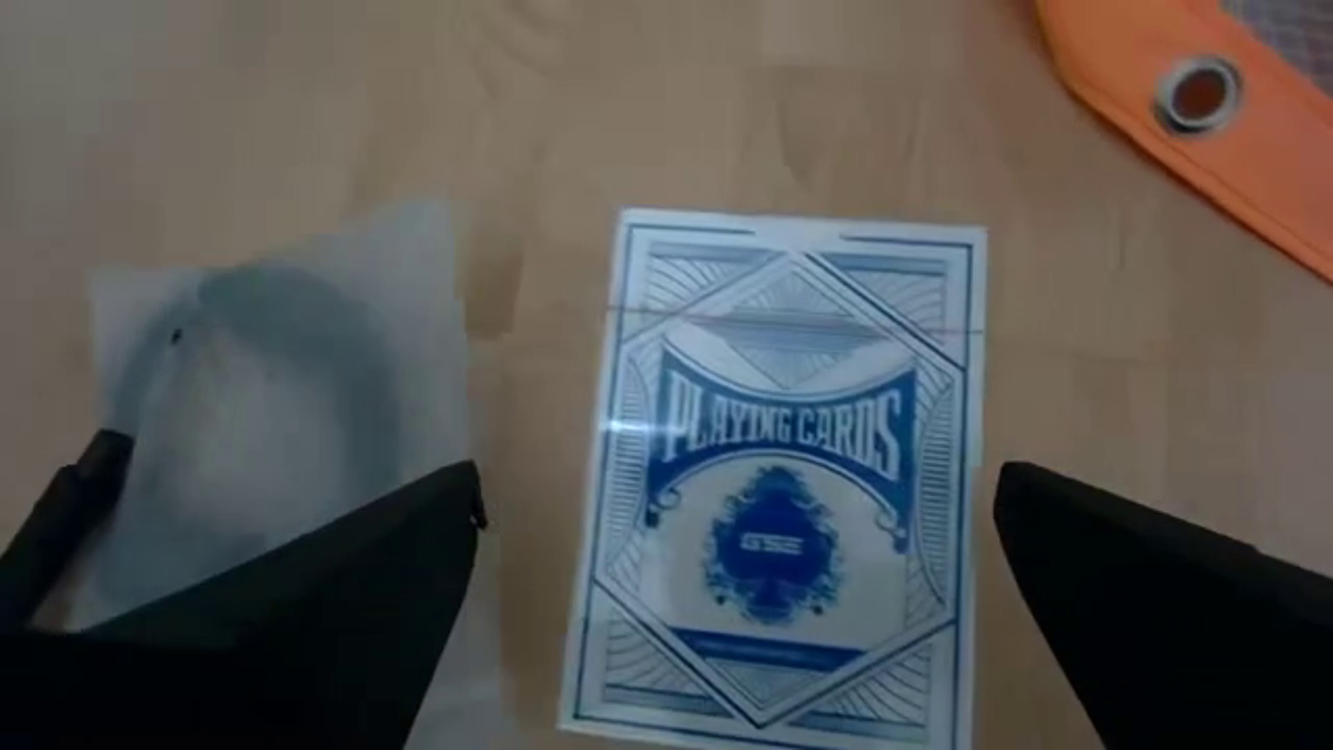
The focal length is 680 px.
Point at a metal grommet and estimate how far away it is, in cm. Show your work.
Pixel: (1196, 105)
Opposite edges: (1157, 95), (1240, 95)
Span in pixels = 1240 - 1157 = 83 px
True span ~ 1.6 cm
Distance from the camera = focal length * true span / span in pixels = 680 * 1.6 / 83 = 13.1 cm
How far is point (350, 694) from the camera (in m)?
0.07
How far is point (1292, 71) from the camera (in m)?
0.14
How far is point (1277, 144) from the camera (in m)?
0.13
